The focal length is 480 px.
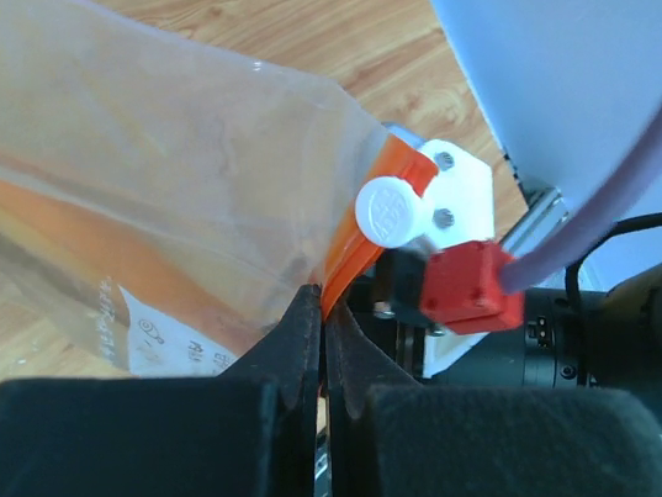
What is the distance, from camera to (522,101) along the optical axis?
62.8 centimetres

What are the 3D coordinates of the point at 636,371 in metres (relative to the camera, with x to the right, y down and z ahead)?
(0.092, 0.037, 0.145)

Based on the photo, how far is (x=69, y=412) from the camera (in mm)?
33

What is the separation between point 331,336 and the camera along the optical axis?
0.105 metres

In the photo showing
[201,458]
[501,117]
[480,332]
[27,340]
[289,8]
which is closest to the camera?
[201,458]

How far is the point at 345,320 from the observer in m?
0.115

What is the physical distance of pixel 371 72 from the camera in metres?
0.511

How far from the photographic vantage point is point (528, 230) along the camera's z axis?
64.6 cm

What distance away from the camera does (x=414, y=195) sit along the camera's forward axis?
12.1 centimetres

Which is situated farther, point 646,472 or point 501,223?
point 501,223

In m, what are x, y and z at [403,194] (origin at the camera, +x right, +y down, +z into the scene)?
(0.018, -0.014, 0.120)

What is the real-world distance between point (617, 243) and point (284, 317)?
69.1 centimetres

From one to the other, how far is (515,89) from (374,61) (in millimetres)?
222

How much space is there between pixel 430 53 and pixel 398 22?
5.4 centimetres

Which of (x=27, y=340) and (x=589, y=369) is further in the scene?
(x=27, y=340)

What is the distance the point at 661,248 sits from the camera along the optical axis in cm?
63.5

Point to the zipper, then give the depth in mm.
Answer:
(354,237), 127 mm

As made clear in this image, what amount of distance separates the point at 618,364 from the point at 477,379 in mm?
50
